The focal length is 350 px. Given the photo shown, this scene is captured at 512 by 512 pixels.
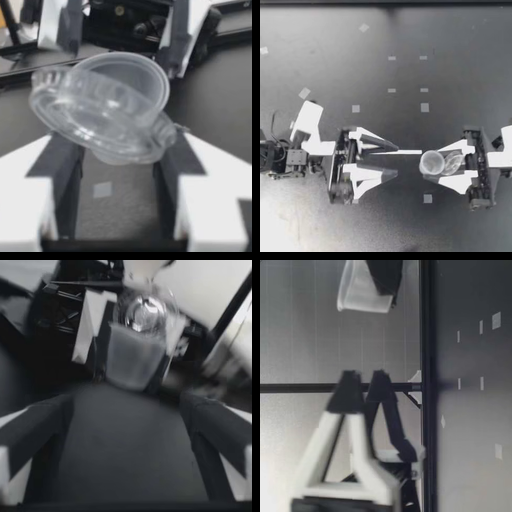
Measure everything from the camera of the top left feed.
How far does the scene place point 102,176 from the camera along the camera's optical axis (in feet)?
1.308

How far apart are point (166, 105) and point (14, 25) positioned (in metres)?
0.500

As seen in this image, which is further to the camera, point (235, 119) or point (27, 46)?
point (27, 46)

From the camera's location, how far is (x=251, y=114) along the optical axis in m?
0.454

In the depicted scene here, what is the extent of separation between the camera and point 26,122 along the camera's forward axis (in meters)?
0.548

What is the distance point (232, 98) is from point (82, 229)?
0.941 feet

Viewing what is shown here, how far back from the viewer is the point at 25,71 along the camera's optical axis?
69.0 cm

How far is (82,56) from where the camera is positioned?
0.741 metres

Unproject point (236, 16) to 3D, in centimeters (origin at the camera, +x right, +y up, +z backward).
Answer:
(24.1, 24.1, -77.5)

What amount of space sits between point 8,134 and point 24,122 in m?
0.035

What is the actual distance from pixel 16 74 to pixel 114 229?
462 millimetres

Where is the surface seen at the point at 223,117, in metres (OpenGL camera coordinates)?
(0.126, 0.011, -0.459)

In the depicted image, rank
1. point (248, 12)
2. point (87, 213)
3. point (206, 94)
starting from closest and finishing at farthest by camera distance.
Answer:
1. point (87, 213)
2. point (206, 94)
3. point (248, 12)

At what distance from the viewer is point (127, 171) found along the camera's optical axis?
0.399 metres

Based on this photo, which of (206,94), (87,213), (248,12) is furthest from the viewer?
(248,12)

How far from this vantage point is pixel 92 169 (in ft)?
1.356

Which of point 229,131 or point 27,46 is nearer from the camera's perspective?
point 229,131

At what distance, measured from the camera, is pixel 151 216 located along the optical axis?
33.5 cm

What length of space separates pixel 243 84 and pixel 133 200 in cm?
27.1

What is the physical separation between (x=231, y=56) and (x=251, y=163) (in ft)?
0.958

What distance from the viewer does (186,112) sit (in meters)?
0.487

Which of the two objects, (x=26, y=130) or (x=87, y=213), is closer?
(x=87, y=213)

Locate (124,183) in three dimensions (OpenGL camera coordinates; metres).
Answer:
(-0.001, -0.063, -0.383)
